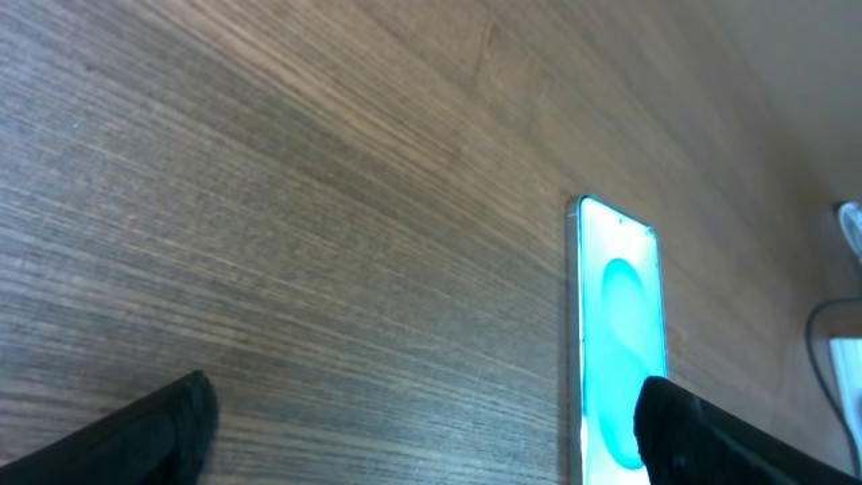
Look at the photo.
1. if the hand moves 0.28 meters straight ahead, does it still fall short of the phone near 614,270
no
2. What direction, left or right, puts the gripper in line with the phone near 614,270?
right
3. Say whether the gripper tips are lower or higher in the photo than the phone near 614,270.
lower
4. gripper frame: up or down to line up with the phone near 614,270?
down
